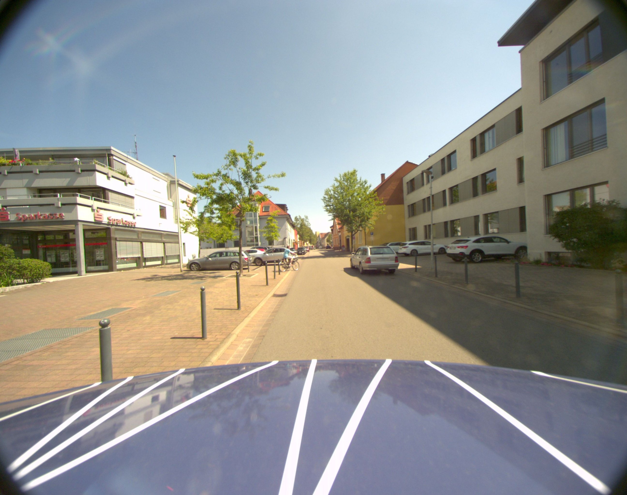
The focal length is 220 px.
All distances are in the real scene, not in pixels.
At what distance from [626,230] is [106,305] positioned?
16704 millimetres

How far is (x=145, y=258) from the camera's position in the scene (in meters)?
19.0

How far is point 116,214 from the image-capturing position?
53.6ft

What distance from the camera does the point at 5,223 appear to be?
1322 cm

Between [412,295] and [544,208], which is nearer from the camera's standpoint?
[412,295]

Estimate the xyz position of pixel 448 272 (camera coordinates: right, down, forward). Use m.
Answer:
(6.63, 1.09, 10.89)

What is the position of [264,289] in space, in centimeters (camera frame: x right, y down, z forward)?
(-206, 163, 903)

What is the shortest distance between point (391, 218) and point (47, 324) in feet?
109

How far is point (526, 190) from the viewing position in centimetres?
1168

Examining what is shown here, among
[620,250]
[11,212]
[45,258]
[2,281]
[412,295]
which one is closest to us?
[412,295]

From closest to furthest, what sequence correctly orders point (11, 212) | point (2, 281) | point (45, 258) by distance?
point (2, 281), point (11, 212), point (45, 258)

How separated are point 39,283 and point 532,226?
25989mm

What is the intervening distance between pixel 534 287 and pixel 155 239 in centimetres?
2603

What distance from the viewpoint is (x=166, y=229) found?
22314 mm

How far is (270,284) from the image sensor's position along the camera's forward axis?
10.3 meters

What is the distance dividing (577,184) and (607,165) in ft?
3.52

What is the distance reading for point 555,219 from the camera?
8.81m

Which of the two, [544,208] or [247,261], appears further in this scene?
[247,261]

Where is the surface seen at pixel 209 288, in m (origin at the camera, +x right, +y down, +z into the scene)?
(-4.66, 1.69, 9.71)

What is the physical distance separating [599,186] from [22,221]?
29.2 metres

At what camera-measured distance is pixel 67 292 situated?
31.0 ft

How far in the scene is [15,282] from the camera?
10.4 metres

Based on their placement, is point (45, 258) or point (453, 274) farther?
point (45, 258)
